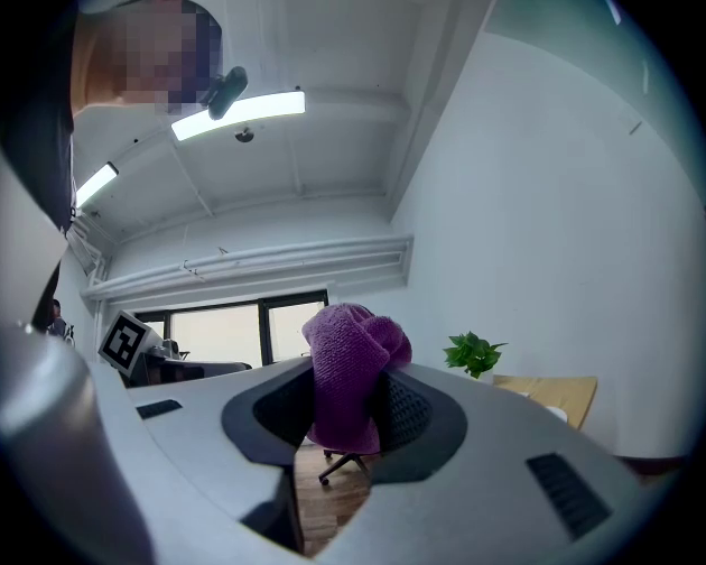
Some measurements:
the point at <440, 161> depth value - 116 centimetres
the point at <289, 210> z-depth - 227 centimetres
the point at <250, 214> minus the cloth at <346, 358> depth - 208 centimetres
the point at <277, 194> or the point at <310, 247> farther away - The point at <277, 194>
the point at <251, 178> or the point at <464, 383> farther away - The point at <251, 178>
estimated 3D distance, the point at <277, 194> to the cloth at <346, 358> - 292 centimetres
